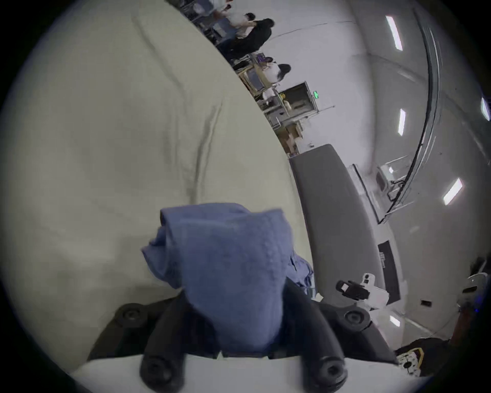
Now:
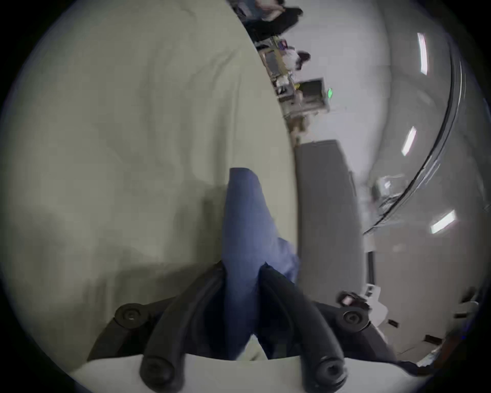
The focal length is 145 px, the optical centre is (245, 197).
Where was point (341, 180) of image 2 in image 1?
[340, 182]
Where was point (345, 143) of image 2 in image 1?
[340, 140]
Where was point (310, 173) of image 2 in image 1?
[310, 182]
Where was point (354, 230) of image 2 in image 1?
[360, 228]
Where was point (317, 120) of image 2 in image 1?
[310, 123]
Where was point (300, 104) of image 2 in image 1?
[288, 112]
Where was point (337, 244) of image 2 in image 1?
[346, 244]
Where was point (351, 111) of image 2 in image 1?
[339, 106]
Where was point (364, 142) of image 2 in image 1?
[359, 133]
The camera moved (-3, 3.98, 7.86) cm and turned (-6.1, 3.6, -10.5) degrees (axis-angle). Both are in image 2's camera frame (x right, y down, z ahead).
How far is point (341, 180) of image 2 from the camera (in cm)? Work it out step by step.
In image 1: (340, 182)
Lens distortion: too large to triangulate
Depth by eye ≈ 102.4 cm
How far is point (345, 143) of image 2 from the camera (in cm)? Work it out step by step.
In image 1: (340, 140)
Lens distortion: too large to triangulate
Depth by eye ≈ 612.3 cm
